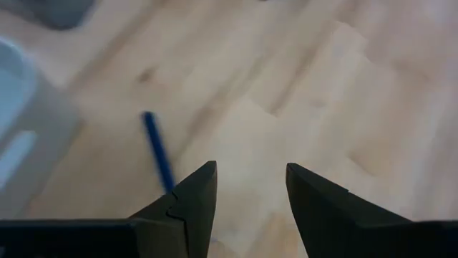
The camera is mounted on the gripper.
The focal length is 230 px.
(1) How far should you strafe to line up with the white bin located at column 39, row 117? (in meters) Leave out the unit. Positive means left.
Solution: 0.138
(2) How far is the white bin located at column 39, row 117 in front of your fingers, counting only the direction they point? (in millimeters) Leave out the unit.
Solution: 50
